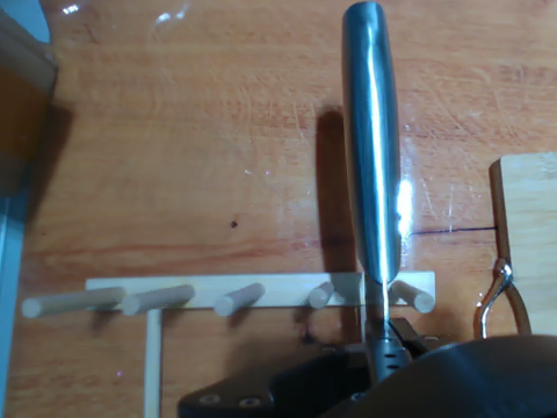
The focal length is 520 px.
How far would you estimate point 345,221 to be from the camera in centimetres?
33.4

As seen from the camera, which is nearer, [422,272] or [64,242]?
[422,272]

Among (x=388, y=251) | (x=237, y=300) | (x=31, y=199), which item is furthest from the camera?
(x=31, y=199)

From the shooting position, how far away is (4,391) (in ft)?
1.126

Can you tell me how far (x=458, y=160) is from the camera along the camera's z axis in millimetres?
332

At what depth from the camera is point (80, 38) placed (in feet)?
1.209

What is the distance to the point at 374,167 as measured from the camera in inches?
7.83

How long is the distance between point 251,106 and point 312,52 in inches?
2.15

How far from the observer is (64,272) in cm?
34.9

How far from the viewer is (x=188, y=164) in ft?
1.148

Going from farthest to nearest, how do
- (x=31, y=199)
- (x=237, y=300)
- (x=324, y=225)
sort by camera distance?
(x=31, y=199) > (x=324, y=225) > (x=237, y=300)

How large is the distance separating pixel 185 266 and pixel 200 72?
0.427 feet

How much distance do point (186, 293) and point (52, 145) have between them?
142 millimetres

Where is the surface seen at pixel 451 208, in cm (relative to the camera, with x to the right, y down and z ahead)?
(11.0, 0.0, 32.9)

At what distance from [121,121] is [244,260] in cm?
12.6

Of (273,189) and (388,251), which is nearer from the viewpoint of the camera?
(388,251)

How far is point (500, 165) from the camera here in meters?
0.311

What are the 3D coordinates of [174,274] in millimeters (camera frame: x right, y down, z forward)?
(-67, 42, 341)

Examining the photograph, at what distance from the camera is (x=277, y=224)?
0.338m

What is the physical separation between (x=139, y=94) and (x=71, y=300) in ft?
0.518

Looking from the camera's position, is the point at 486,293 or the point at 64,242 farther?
the point at 64,242

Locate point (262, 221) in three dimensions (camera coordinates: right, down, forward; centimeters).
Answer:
(-1.0, 0.8, 34.0)

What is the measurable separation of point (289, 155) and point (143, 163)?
0.320 ft
